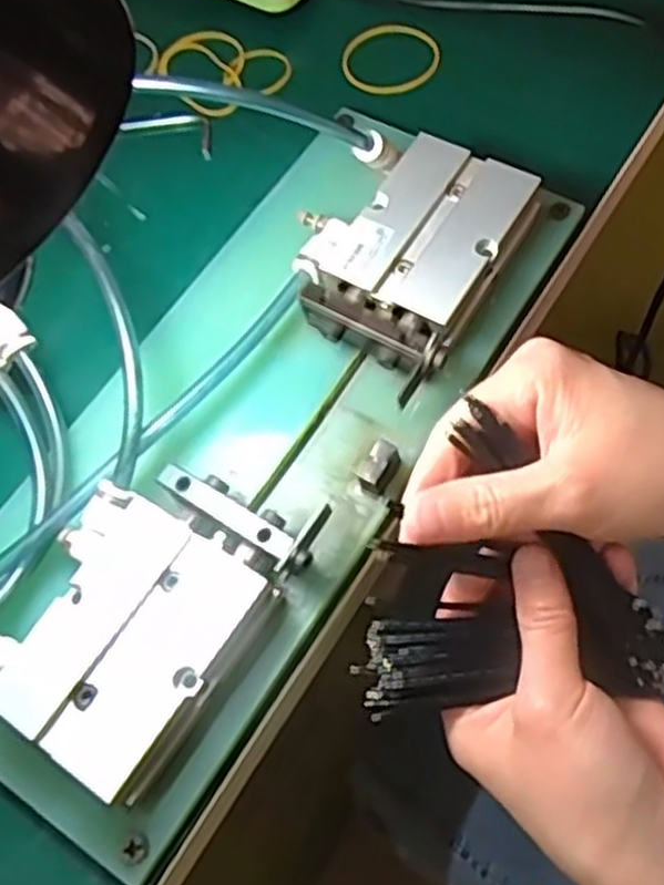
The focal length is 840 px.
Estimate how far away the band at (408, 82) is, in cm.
39.8
